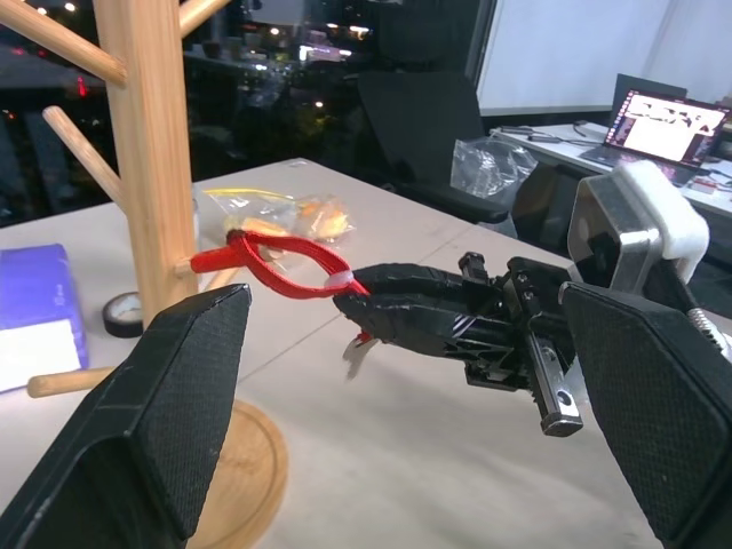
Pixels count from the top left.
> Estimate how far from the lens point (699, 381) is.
6.2cm
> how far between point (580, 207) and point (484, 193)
122.9cm
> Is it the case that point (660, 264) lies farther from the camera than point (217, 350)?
yes
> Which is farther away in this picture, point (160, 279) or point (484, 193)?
point (484, 193)
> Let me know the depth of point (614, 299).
8.5cm
